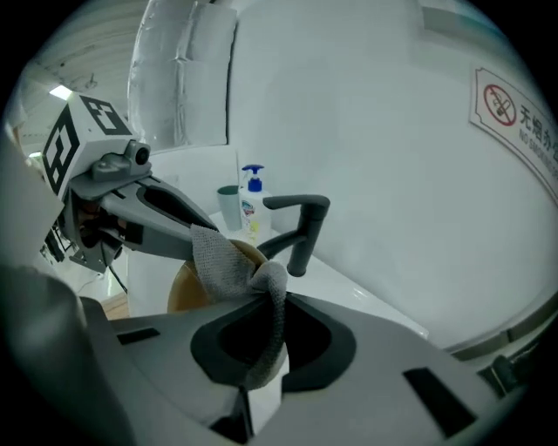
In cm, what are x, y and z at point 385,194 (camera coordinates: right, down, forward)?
(18.4, -5.2, 18.8)

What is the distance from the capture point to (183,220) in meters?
0.12

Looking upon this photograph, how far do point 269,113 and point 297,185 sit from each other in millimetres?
222

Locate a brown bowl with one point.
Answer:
(187,292)

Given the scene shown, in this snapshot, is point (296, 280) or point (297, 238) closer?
point (297, 238)

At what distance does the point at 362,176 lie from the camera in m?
0.21

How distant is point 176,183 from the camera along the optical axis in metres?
0.36

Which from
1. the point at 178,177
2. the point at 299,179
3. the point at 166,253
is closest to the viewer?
the point at 166,253

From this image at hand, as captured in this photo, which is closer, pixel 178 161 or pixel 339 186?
pixel 339 186

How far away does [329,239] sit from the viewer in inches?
11.87

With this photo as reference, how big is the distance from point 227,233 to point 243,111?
1.385 ft

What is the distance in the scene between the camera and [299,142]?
276 millimetres

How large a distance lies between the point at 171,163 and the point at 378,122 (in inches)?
21.43

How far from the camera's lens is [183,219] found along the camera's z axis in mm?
122

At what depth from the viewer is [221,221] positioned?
427 millimetres

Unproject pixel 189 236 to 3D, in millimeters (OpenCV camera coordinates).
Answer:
(-76, 10, 99)

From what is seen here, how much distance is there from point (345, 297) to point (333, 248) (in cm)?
11.4

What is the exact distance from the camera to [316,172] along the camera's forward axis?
10.71 inches

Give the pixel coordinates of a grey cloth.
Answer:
(222, 262)
